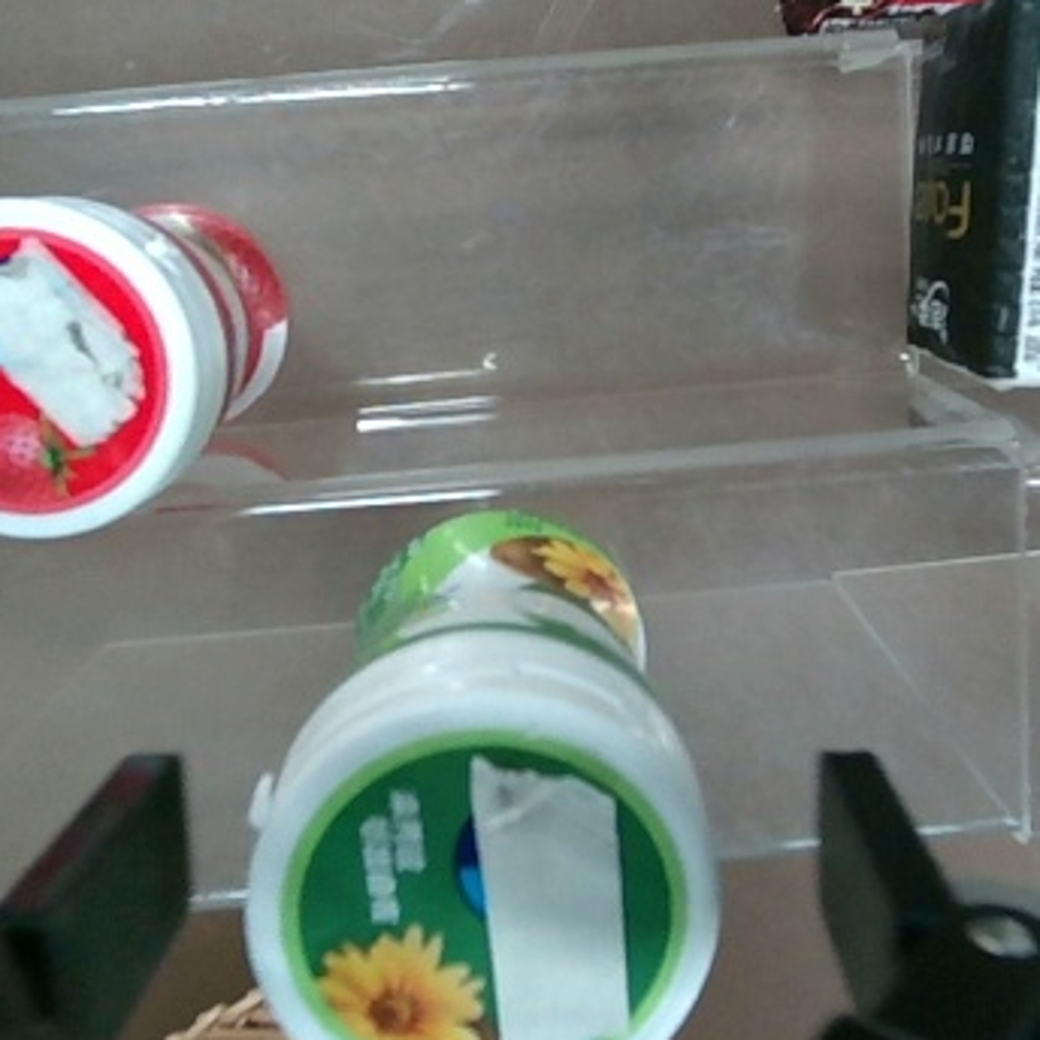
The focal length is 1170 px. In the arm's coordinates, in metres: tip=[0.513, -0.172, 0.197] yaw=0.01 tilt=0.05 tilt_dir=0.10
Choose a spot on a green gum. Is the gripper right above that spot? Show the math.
Green gum: at (491, 929)
Going straight down, the gripper lands at: (506, 774)
Offset right in the image ~ -0.001 m
Offset up in the image ~ -0.006 m
Image right, in the arm's axes = (cos(yaw), sin(yaw)) = (cos(0.01), sin(0.01)) = (1.000, 0.010)
Image up, in the arm's axes = (-sin(yaw), cos(yaw)) = (-0.010, 1.000)
Move = offset right * image right + offset up * image up = -0.001 * (1.000, 0.010) + (-0.006) * (-0.010, 1.000) = (-0.001, -0.006) m
New position = tip + move = (0.513, -0.172) + (-0.001, -0.006) = (0.512, -0.178) m
Length of the move = sqrt((-0.001)**2 + (-0.006)**2) = 0.006 m
Lined up (within 0.02 m)? 0.006 < 0.02, so yes
